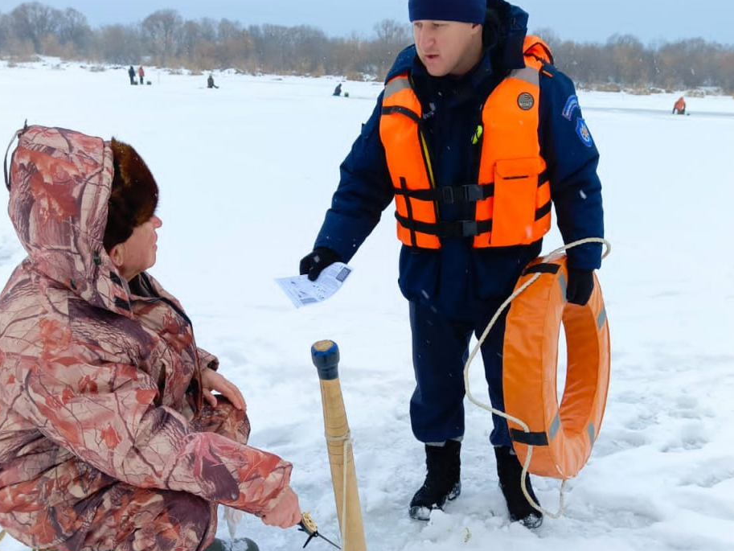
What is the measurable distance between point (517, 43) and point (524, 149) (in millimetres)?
322

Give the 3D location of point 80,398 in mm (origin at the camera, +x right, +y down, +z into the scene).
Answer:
(-647, 278, 1562)

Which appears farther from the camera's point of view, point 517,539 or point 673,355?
point 673,355

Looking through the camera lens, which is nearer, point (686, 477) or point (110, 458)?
point (110, 458)

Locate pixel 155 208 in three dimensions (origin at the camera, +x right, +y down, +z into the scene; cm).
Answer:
(-54, -17, 177)

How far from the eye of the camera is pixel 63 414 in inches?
61.3

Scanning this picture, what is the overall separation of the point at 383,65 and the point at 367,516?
5611cm

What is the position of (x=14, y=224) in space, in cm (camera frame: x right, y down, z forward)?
(-83, -12, 163)

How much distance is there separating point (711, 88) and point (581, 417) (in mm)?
52880

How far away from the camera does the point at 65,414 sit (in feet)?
5.11

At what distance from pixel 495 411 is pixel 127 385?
39.9 inches

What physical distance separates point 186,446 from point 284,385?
69.7 inches

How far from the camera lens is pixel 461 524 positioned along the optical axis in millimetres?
2475

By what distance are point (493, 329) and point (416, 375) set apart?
356 mm

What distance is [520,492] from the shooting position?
98.8 inches

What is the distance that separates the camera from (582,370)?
260 centimetres

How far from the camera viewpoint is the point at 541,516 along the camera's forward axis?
8.13ft

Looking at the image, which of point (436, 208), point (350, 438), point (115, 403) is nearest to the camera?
point (115, 403)

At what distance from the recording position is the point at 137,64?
57450 mm

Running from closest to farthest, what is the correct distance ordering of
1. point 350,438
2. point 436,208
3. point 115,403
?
point 115,403 → point 350,438 → point 436,208

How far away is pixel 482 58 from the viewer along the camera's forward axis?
211cm

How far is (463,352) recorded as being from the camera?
2539 millimetres

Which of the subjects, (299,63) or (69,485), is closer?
(69,485)
